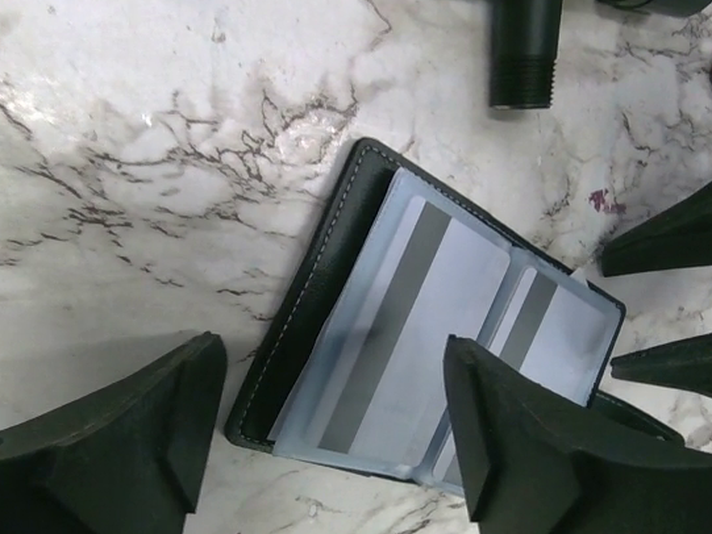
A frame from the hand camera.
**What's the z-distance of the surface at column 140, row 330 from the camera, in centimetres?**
14.3 cm

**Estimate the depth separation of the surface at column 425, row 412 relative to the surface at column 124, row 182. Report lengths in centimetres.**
4.8 cm

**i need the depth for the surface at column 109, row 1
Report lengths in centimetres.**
12.9 cm

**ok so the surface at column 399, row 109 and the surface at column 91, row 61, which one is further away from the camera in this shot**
The surface at column 399, row 109

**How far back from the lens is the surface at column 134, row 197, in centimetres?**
13.8 cm

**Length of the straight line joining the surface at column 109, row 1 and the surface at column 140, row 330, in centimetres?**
8.5 cm

